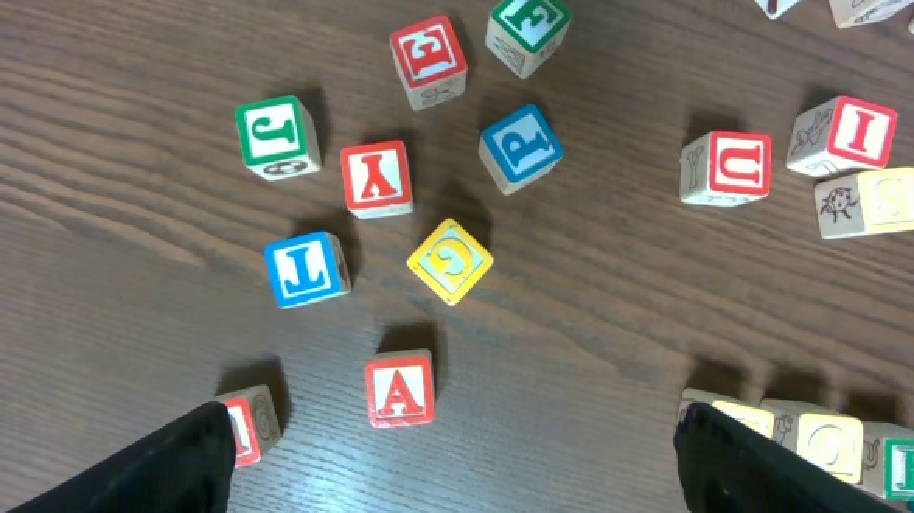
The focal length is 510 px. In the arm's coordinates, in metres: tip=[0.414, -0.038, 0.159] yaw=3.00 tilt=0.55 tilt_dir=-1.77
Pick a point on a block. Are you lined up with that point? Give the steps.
Block: at (450, 261)
Spot straight below the gripper: (436, 349)
Error right in the picture ≈ 0.006 m
Error up in the picture ≈ 0.043 m
Picture right, in the arm's axes = (cos(yaw), sin(yaw)) = (cos(3.00), sin(3.00)) = (-0.990, 0.141)
Picture up, in the arm's axes = (-sin(yaw), cos(yaw)) = (-0.141, -0.990)
Move = error right × picture right + error up × picture up = 0.006 × (-0.990, 0.141) + 0.043 × (-0.141, -0.990) = (-0.012, -0.042) m
Target = tip + move = (0.414, -0.038) + (-0.012, -0.042) = (0.402, -0.080) m
Length of the move = √((-0.012)² + (-0.042)²) = 0.044 m
Lined up (within 0.02 m)? 0.044 ≥ 0.02, so no
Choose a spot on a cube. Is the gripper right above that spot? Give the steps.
Cube: at (521, 151)
Spot straight below the gripper: (436, 349)
Error right in the picture ≈ 0.038 m
Error up in the picture ≈ 0.095 m
Picture right, in the arm's axes = (cos(yaw), sin(yaw)) = (cos(3.00), sin(3.00)) = (-0.990, 0.141)
Picture up, in the arm's axes = (-sin(yaw), cos(yaw)) = (-0.141, -0.990)
Move = error right × picture right + error up × picture up = 0.038 × (-0.990, 0.141) + 0.095 × (-0.141, -0.990) = (-0.051, -0.089) m
Target = tip + move = (0.414, -0.038) + (-0.051, -0.089) = (0.363, -0.127) m
Length of the move = √((-0.051)² + (-0.089)²) = 0.103 m
Lined up (within 0.02 m)? 0.103 ≥ 0.02, so no
